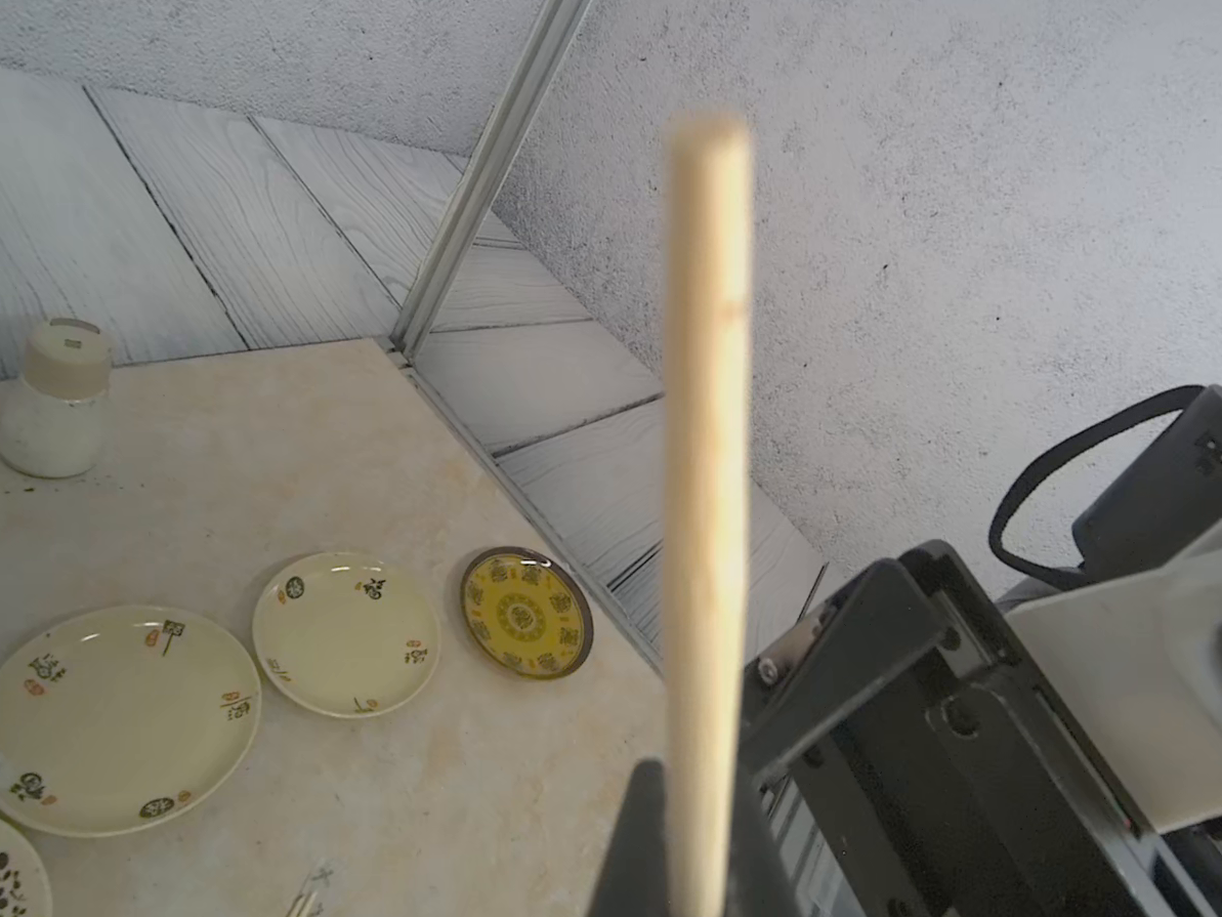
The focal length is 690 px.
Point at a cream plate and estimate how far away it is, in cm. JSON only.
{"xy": [117, 710], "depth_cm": 45.5}
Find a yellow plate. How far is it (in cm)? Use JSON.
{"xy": [527, 612], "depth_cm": 71.3}
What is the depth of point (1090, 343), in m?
0.595
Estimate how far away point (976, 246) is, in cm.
62.4
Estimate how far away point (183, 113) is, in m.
0.561
